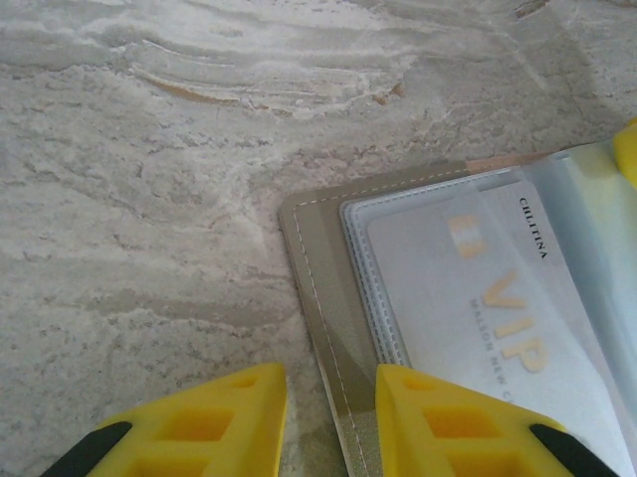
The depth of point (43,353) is 8.3 cm.
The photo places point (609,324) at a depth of 11.3 cm.
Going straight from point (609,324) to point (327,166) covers 9.4 cm.
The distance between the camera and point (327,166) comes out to 11.1 cm.
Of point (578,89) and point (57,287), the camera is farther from point (578,89).
